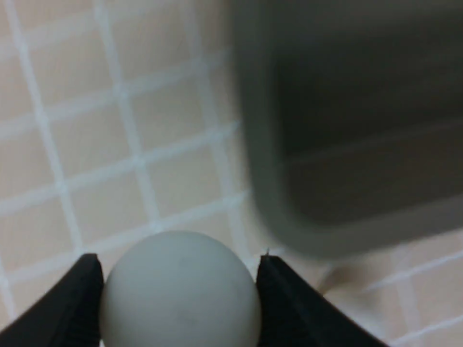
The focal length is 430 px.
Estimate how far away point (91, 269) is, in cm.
10.4
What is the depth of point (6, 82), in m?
0.25
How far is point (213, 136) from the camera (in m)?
0.26
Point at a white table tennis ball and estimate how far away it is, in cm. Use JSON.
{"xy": [180, 299], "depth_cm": 9.8}
